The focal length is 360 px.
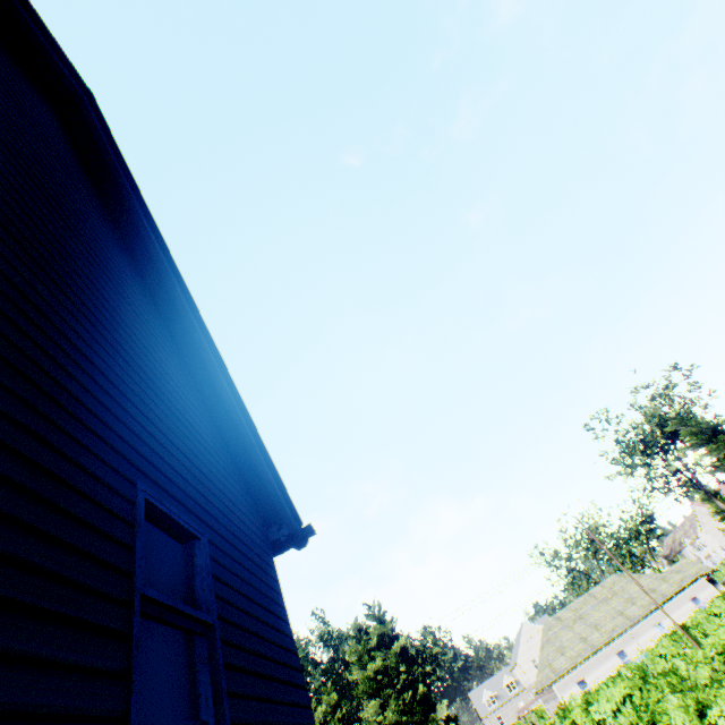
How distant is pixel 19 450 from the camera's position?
178 cm

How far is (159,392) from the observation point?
384 centimetres

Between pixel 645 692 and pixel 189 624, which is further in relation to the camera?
pixel 645 692

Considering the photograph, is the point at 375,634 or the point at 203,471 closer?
the point at 203,471

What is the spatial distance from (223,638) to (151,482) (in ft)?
4.40

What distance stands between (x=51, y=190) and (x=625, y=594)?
188ft

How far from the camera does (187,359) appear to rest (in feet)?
17.2

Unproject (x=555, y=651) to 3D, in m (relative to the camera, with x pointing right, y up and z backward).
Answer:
(20.43, -30.62, -38.34)

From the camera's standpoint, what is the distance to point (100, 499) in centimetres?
219

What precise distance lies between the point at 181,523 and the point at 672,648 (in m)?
42.7

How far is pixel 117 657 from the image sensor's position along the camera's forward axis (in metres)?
1.78

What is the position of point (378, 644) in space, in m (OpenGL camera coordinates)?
(2.71, -46.42, -59.78)

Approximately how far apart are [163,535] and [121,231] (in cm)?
448

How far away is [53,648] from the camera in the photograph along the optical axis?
1.50m

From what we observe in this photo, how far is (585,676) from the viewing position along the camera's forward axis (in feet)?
116

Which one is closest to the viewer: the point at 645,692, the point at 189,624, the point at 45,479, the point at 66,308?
the point at 45,479

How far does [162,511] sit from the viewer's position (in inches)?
111

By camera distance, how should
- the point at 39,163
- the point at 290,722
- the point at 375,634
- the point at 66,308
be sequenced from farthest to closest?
the point at 375,634 → the point at 39,163 → the point at 290,722 → the point at 66,308

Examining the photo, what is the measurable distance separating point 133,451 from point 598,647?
166 feet

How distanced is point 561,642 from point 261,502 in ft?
162

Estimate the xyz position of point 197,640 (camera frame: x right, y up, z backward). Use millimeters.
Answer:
(-1251, -2111, -2752)

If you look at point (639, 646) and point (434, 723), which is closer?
point (639, 646)

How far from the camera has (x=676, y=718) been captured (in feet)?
29.8
